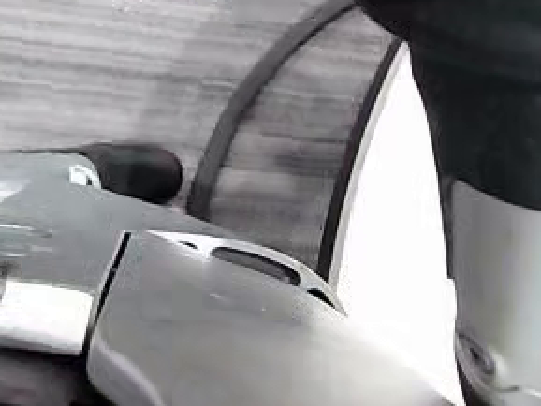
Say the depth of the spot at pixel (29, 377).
Around 0.088 m.
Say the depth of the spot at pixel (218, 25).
Around 0.564 m.
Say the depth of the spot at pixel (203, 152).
Around 0.569 m.
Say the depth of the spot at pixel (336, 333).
Around 0.119 m.
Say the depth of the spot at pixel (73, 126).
Around 0.534 m.
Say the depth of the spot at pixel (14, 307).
Around 0.092 m.
